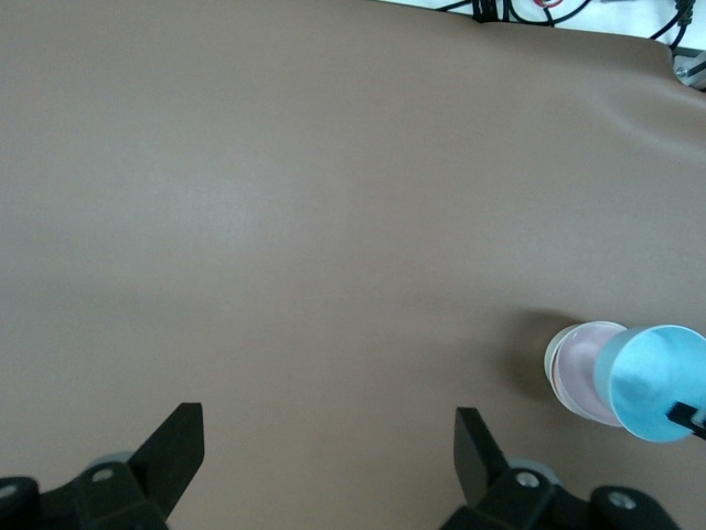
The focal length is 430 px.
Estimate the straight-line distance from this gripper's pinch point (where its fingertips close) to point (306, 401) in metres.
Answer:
0.419

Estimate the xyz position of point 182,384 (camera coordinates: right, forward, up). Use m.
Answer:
(-0.232, 0.568, -0.153)

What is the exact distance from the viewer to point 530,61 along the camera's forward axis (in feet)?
1.786

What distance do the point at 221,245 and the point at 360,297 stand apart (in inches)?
7.65

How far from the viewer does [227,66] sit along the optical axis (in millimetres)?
553

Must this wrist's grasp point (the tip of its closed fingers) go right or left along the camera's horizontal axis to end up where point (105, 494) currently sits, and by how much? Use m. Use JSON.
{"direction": "left", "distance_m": 0.047}

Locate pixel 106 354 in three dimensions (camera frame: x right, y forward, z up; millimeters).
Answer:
(-335, 569, -114)

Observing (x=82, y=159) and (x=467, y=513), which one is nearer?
(x=467, y=513)

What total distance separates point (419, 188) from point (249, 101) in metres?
0.248

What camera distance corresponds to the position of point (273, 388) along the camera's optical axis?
1.852 ft

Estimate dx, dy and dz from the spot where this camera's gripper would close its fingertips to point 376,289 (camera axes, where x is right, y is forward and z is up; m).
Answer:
(0.037, 0.394, 0.036)

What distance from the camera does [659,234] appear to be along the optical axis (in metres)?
0.547

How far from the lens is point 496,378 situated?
1.832 ft

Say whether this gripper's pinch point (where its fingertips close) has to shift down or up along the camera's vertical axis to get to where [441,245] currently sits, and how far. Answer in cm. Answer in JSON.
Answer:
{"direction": "up", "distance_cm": 9.3}

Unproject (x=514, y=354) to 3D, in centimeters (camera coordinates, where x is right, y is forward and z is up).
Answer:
(20.7, 55.7, -11.1)

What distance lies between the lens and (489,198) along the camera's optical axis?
55.1 cm

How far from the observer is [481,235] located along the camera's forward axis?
1.814ft

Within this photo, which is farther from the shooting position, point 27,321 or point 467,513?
point 27,321

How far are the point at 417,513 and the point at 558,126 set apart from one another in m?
0.540

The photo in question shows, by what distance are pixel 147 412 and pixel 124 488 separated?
0.541 meters

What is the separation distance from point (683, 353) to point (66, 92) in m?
0.781

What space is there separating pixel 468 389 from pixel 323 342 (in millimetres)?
199

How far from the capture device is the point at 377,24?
547mm

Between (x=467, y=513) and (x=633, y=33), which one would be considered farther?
(x=633, y=33)

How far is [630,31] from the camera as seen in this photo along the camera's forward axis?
54.0 cm
